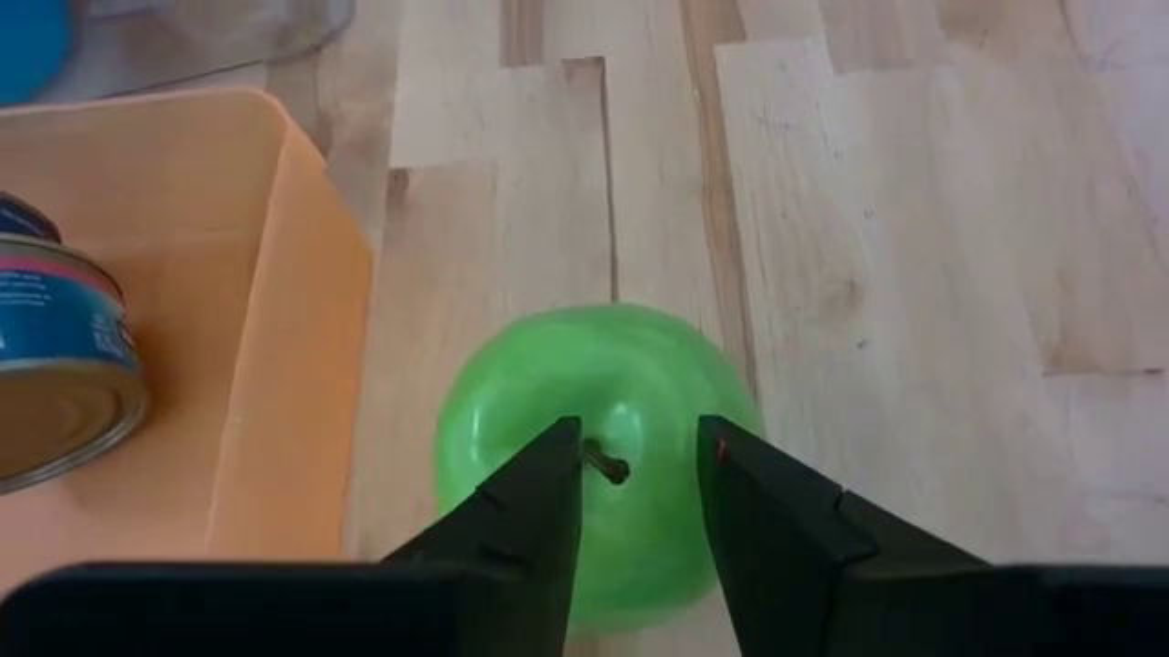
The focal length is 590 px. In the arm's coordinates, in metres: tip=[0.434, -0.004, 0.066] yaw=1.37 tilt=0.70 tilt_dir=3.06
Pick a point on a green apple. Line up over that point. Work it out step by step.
Green apple: pixel (631, 389)
Spot straight below the gripper: (644, 443)
Gap right in the picture ≈ -0.002 m
Gap up in the picture ≈ 0.011 m
Picture right, in the arm's axes = (cos(yaw), sin(yaw)) = (cos(1.37), sin(1.37)) = (0.199, 0.980)
Picture up, in the arm's axes = (-sin(yaw), cos(yaw)) = (-0.980, 0.199)
Move = gap right * picture right + gap up * picture up = -0.002 * (0.199, 0.980) + 0.011 * (-0.980, 0.199) = (-0.011, 0.000) m
New position = tip + move = (0.434, -0.004) + (-0.011, 0.000) = (0.423, -0.004) m
Length of the move = sqrt((-0.011)^2 + 0.000^2) = 0.011 m
Lined up to begin with (within 0.02 m)? 0.011 < 0.02, so yes
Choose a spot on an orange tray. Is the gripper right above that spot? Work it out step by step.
Orange tray: pixel (274, 365)
Spot straight below the gripper: (644, 443)
Gap right in the picture ≈ -0.092 m
Gap up in the picture ≈ 0.023 m
Picture right, in the arm's axes = (cos(yaw), sin(yaw)) = (cos(1.37), sin(1.37)) = (0.199, 0.980)
Picture up, in the arm's axes = (-sin(yaw), cos(yaw)) = (-0.980, 0.199)
Move = gap right * picture right + gap up * picture up = -0.092 * (0.199, 0.980) + 0.023 * (-0.980, 0.199) = (-0.041, -0.086) m
New position = tip + move = (0.434, -0.004) + (-0.041, -0.086) = (0.393, -0.090) m
Length of the move = sqrt((-0.041)^2 + (-0.086)^2) = 0.095 m
Lined up (within 0.02 m)? 0.095 >= 0.02, so no
